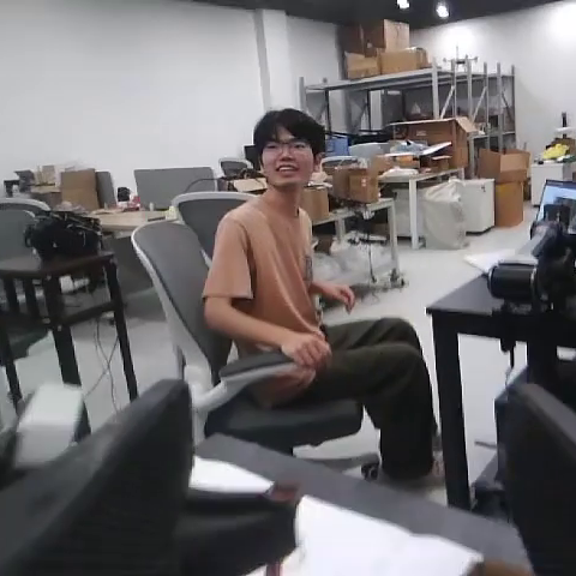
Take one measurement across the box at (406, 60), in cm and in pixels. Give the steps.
Physical span ≈ 52.1 cm
Edges: (379, 64), (428, 57)
Span in pixels = sqrt((428 - 379)^2 + (64 - 57)^2) = 49 px
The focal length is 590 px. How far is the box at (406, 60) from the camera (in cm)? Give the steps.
Distance from the camera = focal length * physical span / span in pixels = 590 * 52.1 / 49 = 627.3 cm
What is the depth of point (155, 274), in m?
1.54
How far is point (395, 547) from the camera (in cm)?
67.6
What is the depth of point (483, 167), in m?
6.09
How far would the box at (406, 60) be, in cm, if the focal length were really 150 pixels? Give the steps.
Distance from the camera = focal length * physical span / span in pixels = 150 * 52.1 / 49 = 159.5 cm
